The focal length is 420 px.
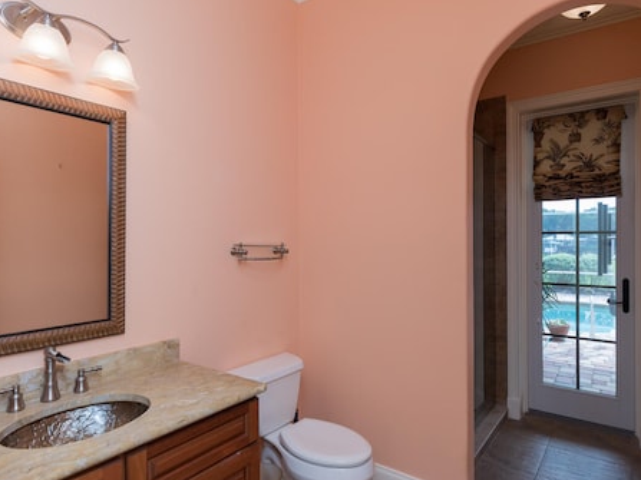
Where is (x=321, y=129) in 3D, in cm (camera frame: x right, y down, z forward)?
(1, -67, 253)

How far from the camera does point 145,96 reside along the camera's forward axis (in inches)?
69.4

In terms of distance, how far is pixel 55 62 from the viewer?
1406mm

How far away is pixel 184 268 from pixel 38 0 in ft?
3.81

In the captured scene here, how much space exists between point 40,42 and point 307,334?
1.97 metres

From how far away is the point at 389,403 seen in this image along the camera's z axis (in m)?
2.29

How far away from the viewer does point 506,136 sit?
10.8ft

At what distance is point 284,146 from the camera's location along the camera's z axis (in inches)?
99.8

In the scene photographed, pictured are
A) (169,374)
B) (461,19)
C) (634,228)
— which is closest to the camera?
(169,374)

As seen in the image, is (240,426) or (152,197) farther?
(152,197)

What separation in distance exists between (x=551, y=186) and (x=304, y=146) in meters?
1.96

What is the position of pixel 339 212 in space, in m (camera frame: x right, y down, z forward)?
(0.11, -0.16, 2.46)

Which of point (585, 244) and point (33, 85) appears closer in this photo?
point (33, 85)

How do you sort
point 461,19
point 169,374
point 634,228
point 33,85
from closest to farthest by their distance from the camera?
point 33,85 < point 169,374 < point 461,19 < point 634,228

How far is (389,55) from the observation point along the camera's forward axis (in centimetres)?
228

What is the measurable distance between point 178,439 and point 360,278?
1.36 meters

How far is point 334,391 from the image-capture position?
2488mm

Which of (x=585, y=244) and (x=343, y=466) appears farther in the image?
(x=585, y=244)

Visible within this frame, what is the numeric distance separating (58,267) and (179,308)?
559 millimetres

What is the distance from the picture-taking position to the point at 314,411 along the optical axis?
256 centimetres

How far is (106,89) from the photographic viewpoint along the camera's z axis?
1631mm

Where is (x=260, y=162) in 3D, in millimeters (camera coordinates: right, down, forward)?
(-346, -441, 2354)

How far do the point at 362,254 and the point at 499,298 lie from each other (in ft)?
5.12
